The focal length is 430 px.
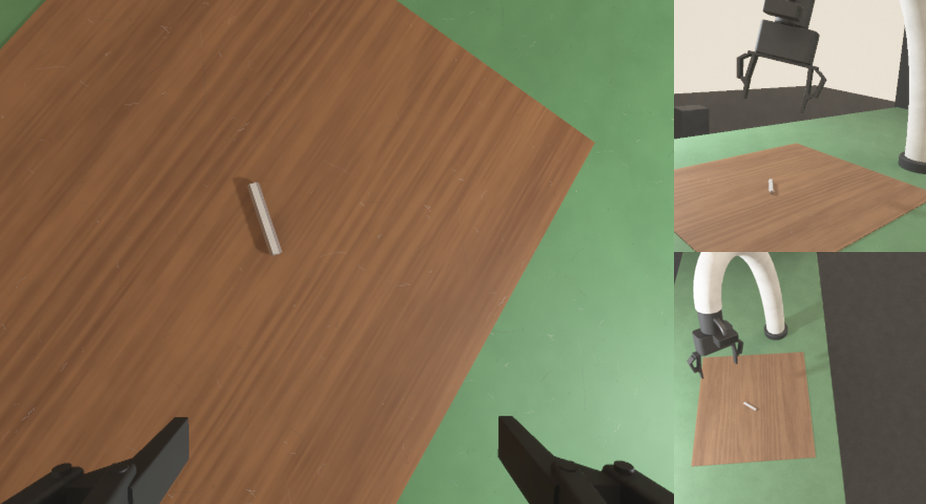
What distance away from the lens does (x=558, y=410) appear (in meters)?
0.293

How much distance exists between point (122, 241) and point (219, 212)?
0.197 ft

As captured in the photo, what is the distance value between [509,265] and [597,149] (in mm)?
117

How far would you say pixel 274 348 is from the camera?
27.0cm

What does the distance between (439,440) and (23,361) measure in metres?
0.255

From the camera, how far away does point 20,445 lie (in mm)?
247

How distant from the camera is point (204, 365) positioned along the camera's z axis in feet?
0.864

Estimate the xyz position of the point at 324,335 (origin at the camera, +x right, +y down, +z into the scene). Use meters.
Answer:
(-0.008, 0.054, 0.274)

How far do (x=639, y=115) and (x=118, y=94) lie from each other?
378 mm

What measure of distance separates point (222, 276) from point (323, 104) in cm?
13.4

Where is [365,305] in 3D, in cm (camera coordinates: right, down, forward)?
(1.9, 3.5, 28.0)

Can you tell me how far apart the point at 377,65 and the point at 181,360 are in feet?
0.769

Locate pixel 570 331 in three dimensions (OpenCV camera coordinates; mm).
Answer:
(164, 57, 299)

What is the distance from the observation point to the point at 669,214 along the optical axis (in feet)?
1.045

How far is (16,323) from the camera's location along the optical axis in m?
0.252

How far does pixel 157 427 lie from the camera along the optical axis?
0.843 feet

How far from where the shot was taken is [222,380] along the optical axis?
0.866 feet

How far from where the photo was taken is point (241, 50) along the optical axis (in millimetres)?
283
